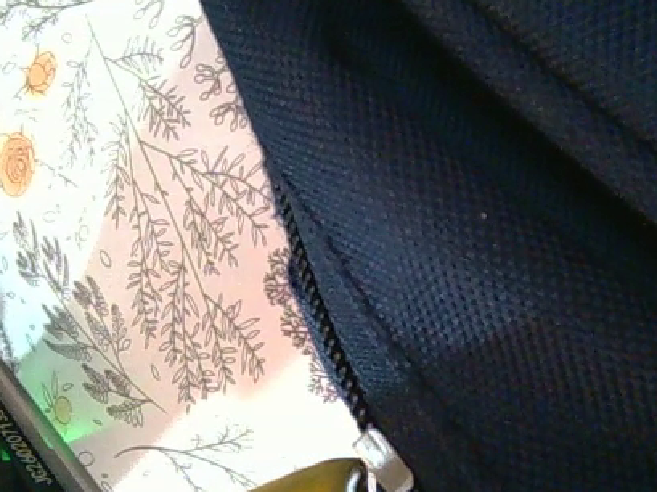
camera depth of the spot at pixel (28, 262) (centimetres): 26.1
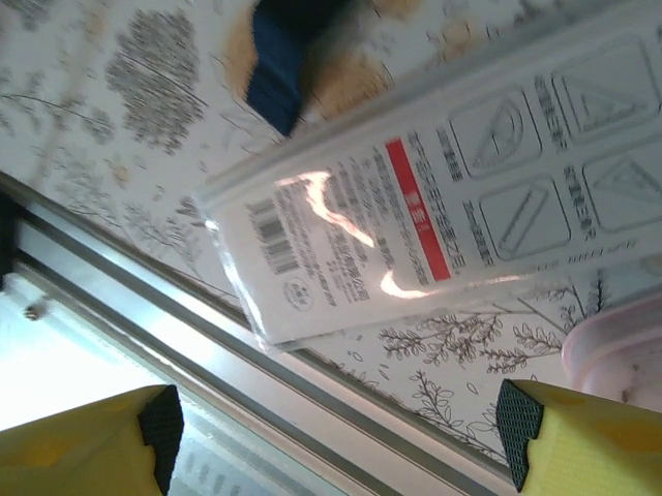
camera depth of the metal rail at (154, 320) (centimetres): 22.8
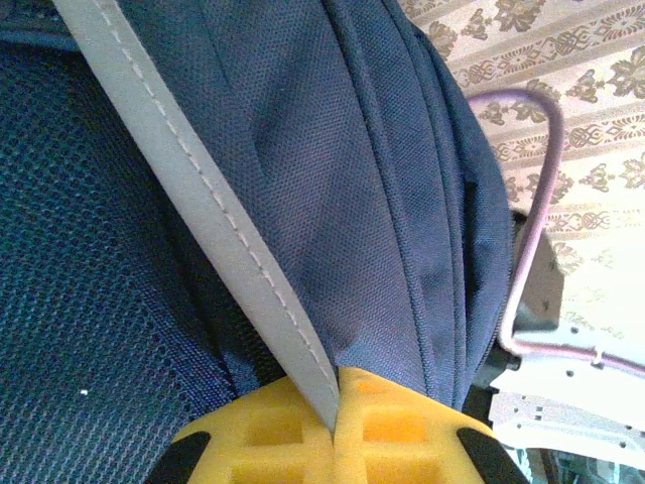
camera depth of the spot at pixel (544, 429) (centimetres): 44.7
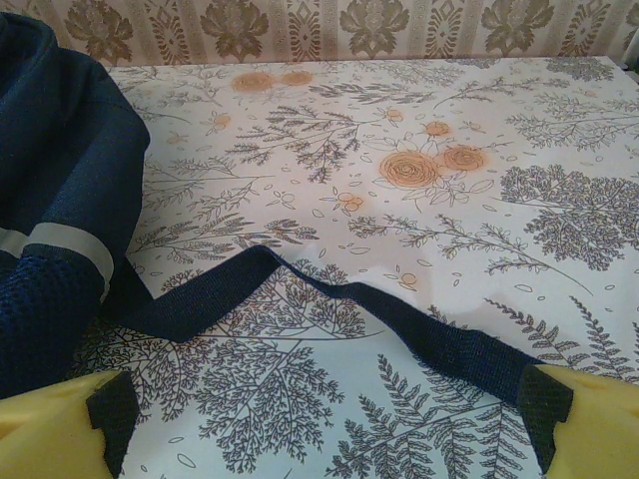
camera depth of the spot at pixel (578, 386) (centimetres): 7.6
